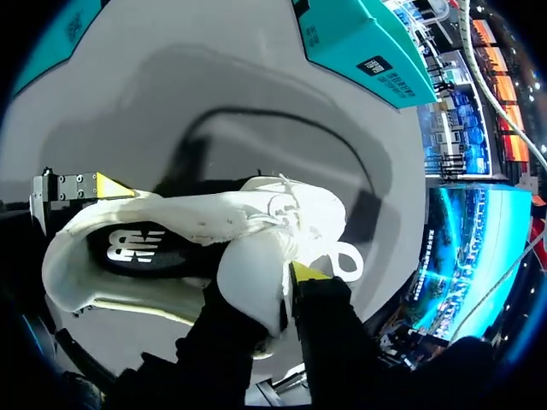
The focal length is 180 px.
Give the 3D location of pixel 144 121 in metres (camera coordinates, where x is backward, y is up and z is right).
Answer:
(-0.142, 0.080, -0.139)

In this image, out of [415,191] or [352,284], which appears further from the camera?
[415,191]

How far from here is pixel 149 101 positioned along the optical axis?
5.60 inches

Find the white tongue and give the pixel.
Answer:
[256,277]

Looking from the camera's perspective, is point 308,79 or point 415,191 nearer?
point 308,79

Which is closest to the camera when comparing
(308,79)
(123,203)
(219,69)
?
(123,203)

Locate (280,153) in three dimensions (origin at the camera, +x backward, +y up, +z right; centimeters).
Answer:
(-22.4, 5.5, 0.7)

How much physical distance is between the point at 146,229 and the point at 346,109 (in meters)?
0.34

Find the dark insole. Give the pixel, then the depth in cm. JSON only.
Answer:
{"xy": [136, 248], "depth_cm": 11.4}

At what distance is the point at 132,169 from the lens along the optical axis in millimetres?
142

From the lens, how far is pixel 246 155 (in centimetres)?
20.2

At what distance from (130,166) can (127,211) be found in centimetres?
6.6

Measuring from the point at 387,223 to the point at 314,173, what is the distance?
0.862 ft

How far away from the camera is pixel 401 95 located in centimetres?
31.5

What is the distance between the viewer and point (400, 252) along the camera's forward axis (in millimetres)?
440

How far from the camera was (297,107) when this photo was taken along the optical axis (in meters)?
0.23

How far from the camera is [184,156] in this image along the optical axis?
0.17m

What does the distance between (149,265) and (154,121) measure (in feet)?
0.47

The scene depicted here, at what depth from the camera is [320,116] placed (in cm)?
25.4
